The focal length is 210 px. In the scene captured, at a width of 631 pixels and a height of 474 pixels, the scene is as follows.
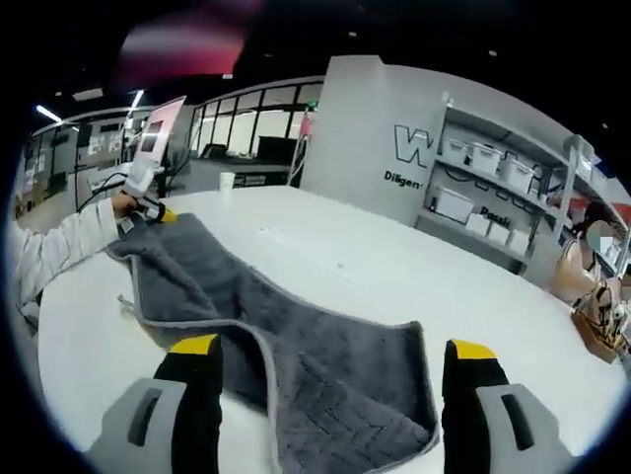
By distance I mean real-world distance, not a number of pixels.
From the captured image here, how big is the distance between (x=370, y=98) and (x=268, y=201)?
2.424 metres

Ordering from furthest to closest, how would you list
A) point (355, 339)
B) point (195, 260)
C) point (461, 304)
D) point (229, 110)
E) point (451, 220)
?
point (229, 110) > point (451, 220) > point (461, 304) > point (195, 260) > point (355, 339)

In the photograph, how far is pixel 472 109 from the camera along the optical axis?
1.640 meters

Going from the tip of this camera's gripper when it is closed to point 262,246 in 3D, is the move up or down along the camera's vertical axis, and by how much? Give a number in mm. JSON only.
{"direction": "up", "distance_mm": 54}

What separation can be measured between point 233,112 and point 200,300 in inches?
223.73

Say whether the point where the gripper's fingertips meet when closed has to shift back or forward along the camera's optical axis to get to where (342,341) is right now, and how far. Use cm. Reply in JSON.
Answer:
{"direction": "forward", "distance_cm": 11.7}

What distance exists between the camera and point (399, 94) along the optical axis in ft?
6.735

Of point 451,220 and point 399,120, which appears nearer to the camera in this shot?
point 451,220

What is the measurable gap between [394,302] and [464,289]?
0.830 ft

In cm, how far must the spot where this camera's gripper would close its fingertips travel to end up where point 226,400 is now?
13.7

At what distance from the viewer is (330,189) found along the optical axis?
2.868m

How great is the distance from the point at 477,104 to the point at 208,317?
300.0cm

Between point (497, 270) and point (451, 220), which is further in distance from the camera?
point (451, 220)

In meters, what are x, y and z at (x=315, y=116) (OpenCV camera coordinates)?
(-0.146, -1.855, 2.584)

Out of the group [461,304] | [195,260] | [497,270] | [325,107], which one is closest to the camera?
[195,260]

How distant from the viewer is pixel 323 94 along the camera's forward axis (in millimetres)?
2424

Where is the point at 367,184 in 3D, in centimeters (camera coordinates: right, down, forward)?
(53.6, -80.2, 261.6)

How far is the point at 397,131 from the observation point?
2.239 meters

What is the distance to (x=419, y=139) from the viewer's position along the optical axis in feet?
6.992

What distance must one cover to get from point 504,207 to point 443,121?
1273 millimetres

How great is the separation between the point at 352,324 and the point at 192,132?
713.3cm

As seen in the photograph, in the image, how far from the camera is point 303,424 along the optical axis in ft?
0.398

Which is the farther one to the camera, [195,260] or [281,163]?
[281,163]

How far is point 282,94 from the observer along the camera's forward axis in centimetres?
338.9

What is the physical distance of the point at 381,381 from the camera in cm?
19.3

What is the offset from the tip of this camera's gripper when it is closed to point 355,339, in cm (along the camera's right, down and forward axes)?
(2.7, 6.6, 12.4)

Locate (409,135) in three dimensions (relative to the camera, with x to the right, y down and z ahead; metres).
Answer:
(1.030, -1.357, 2.184)
